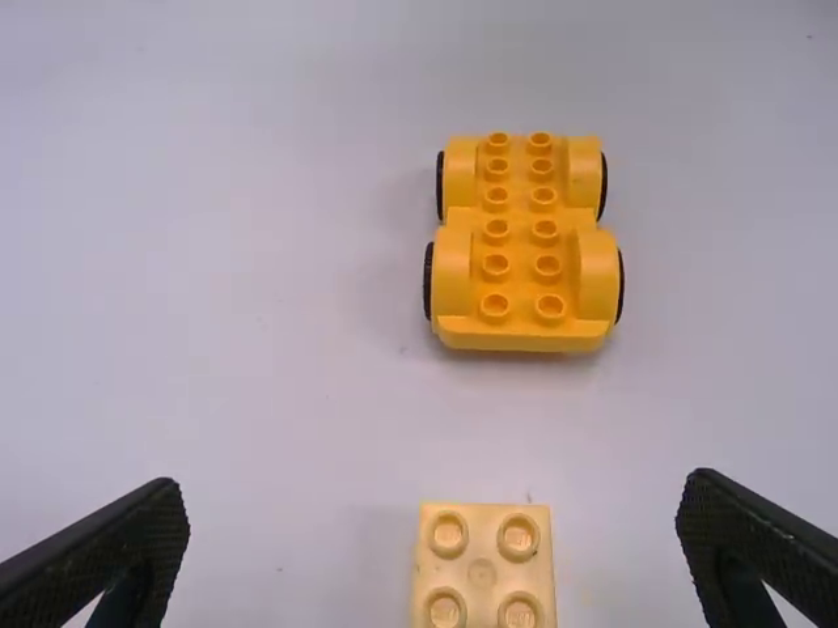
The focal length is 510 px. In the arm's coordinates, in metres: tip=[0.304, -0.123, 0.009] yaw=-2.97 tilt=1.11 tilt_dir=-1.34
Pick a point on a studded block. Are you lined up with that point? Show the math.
Studded block: at (483, 573)
Spot straight below the gripper: (447, 541)
Offset right in the picture ~ 0.008 m
Offset up in the picture ~ -0.006 m
Picture right, in the arm's axes = (cos(yaw), sin(yaw)) = (cos(-2.97), sin(-2.97)) = (-0.985, -0.171)
Picture up, in the arm's axes = (-sin(yaw), cos(yaw)) = (0.171, -0.985)
Move = offset right * picture right + offset up * picture up = 0.008 * (-0.985, -0.171) + (-0.006) * (0.171, -0.985) = (-0.009, 0.005) m
New position = tip + move = (0.304, -0.123) + (-0.009, 0.005) = (0.295, -0.118) m
Distance to move = sqrt((-0.009)**2 + 0.005**2) = 0.010 m
Lined up (within 0.02 m)? 0.010 < 0.02, so yes
